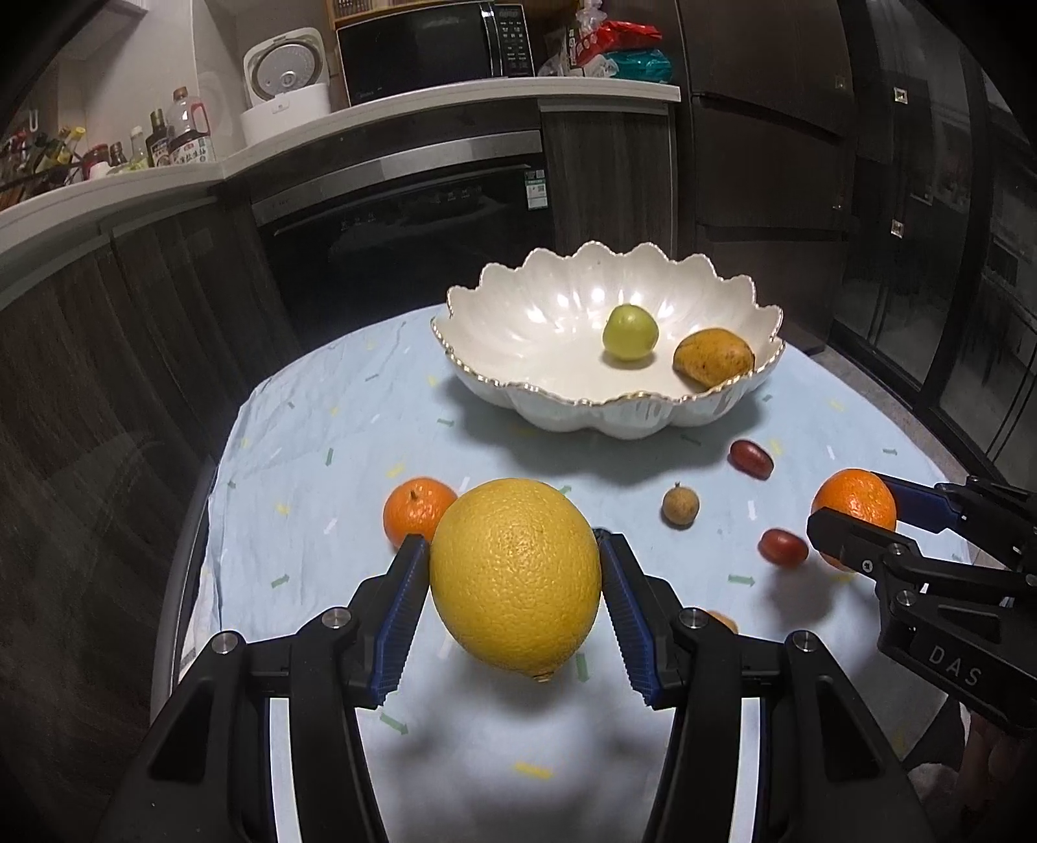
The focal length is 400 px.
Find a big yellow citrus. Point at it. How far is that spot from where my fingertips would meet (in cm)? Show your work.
Where the fingertips would meet: pixel (513, 543), depth ~ 13.1 cm
Big yellow citrus: pixel (516, 578), depth ~ 9.7 cm
Forward = object depth - fingertip depth = 9.7 - 13.1 = -3.4 cm
Right of the fingertips ~ 0.1 cm
Down from the fingertips ~ 0.0 cm
Distance = sqrt(forward**2 + right**2 + down**2) = sqrt((-3.4)**2 + 0.1**2 + 0.0**2) = 3.4 cm
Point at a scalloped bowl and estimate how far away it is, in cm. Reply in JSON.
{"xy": [493, 305], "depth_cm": 37.2}
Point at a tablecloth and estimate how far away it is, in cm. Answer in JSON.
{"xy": [337, 454], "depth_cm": 29.6}
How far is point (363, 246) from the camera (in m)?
0.68
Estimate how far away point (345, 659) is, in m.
0.07
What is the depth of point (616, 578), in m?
0.10
